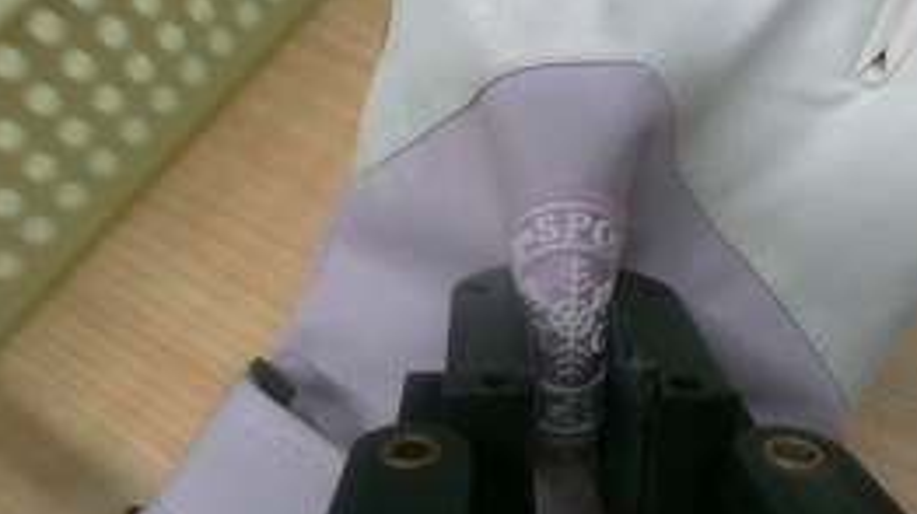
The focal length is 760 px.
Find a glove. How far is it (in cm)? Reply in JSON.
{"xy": [715, 78], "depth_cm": 10.0}
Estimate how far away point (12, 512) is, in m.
0.22
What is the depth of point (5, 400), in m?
0.24
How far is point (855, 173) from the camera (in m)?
0.11
